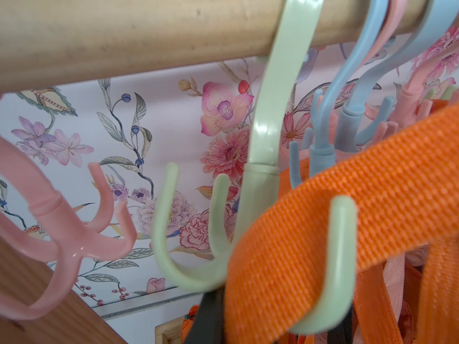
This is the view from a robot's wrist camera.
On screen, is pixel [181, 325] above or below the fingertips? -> below
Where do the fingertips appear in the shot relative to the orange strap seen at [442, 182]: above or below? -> below
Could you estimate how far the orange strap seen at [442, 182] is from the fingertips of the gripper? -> around 81 millimeters
